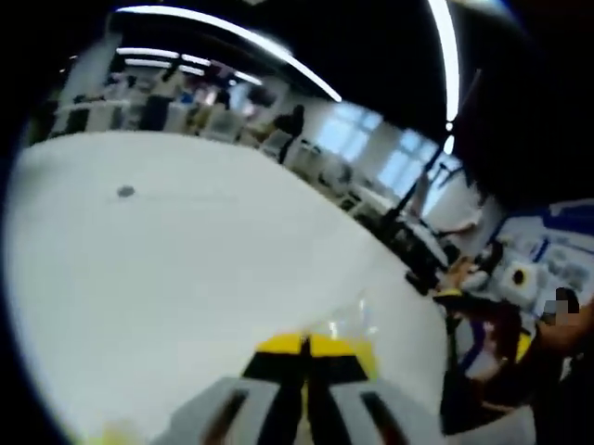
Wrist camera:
**Question:** Depth comparison between the point at x=395, y=212 and the point at x=299, y=88: which is farther?
**Answer:** the point at x=299, y=88

**Question:** The point at x=369, y=153 or the point at x=283, y=171: which one is farther away from the camera?
**Answer:** the point at x=369, y=153

**Question:** Guess how far the point at x=393, y=171 is from the lens.
**Answer:** 3.78 meters

**Question:** How much distance separates the camera from the point at x=260, y=83?
**Answer:** 4.11 meters

**Question:** If I'm looking through this camera, how far away is the point at x=201, y=205?
**Answer:** 0.31 meters

**Question:** Give me the direct distance from the point at x=393, y=171 to the point at x=369, y=153.
**Answer:** 0.67 meters

**Question:** Estimate the real-world distance between the point at x=201, y=205 and the point at x=260, y=83.
**Answer:** 5.97 meters

**Question:** Between the point at x=299, y=88 and the point at x=395, y=212, what's the distance?
**Answer:** 5.71 meters

